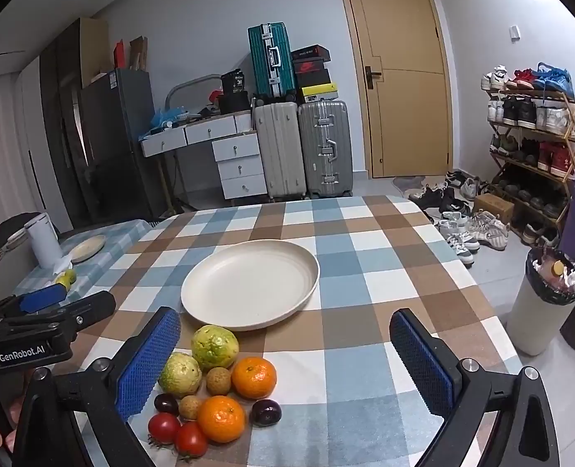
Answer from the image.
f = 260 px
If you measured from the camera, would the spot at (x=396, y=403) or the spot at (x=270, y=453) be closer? the spot at (x=270, y=453)
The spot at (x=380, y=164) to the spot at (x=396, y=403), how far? about 2.4 meters
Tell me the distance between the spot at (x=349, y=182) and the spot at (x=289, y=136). about 0.6 meters
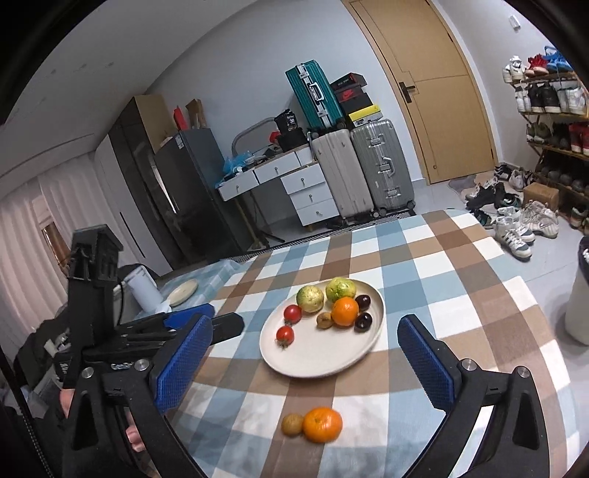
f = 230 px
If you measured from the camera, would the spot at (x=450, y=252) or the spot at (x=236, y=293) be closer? the spot at (x=450, y=252)
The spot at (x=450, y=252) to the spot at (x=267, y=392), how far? about 0.4 meters
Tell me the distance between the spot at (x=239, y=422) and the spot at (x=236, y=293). about 0.4 meters
